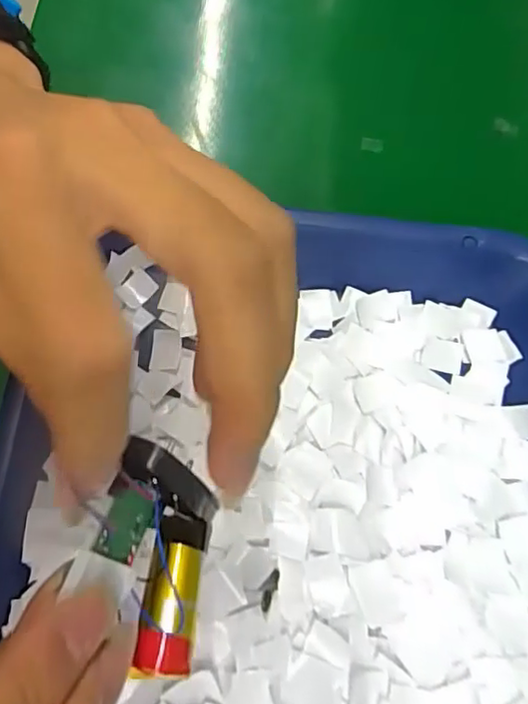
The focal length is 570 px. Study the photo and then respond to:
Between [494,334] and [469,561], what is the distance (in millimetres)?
102

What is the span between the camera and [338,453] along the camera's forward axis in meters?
0.27

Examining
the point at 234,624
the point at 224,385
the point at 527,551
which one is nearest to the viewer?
the point at 224,385

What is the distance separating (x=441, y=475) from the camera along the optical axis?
0.916ft

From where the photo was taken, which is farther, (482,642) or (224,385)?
(482,642)

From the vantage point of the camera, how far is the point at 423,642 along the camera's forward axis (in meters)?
0.25

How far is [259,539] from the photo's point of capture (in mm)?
254

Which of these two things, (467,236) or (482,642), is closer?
(482,642)

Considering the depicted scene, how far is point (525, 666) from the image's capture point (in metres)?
0.25

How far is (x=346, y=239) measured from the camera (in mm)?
283

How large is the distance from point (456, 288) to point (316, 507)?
127mm

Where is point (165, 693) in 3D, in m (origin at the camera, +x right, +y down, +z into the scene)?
(-0.038, 0.115, 0.231)

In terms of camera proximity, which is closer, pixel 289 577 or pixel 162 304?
pixel 289 577

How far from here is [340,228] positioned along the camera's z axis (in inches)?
10.73

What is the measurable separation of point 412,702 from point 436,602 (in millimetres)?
33

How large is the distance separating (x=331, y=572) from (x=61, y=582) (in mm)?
138

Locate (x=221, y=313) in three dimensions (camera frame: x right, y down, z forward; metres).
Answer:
(-0.009, -0.009, 0.112)

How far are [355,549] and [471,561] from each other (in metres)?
0.05

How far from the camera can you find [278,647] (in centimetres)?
24.1

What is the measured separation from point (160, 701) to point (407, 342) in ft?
0.58

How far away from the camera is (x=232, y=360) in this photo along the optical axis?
0.12 metres

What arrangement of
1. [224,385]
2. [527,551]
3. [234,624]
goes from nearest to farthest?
[224,385], [234,624], [527,551]

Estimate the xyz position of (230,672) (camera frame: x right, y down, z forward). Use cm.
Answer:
(-1.5, 10.9, 23.7)
